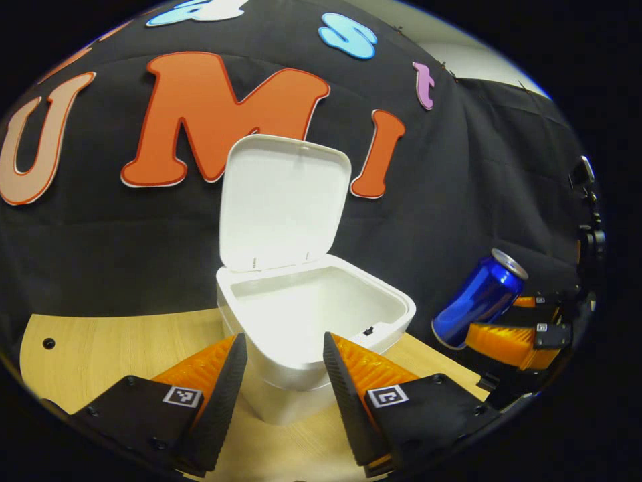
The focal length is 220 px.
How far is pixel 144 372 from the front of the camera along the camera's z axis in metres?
0.246

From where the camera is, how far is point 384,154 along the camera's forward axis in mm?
548

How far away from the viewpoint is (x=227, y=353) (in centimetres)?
10.0

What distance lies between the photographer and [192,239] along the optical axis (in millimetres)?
374

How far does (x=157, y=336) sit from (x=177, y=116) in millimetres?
544

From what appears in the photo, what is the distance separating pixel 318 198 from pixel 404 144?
0.477 meters

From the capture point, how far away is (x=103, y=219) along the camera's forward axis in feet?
0.771

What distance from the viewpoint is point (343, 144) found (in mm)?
461

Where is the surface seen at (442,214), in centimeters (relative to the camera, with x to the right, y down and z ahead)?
(40.9, -9.9, 63.0)

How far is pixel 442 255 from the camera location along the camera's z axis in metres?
0.636

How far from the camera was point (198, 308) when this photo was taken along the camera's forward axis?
47.0cm

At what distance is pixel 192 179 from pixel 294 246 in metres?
0.232

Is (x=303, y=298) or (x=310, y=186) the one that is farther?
(x=303, y=298)

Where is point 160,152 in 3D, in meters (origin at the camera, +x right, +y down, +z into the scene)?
(-0.260, -0.175, 0.257)

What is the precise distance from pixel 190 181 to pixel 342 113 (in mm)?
373

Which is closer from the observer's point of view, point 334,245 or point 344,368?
point 344,368

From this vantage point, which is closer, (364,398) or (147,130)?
(364,398)

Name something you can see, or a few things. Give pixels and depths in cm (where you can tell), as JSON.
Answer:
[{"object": "garbage bin", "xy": [319, 321], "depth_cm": 37.8}, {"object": "pop can", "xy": [479, 298]}, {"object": "lid", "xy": [282, 201], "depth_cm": 27.1}]
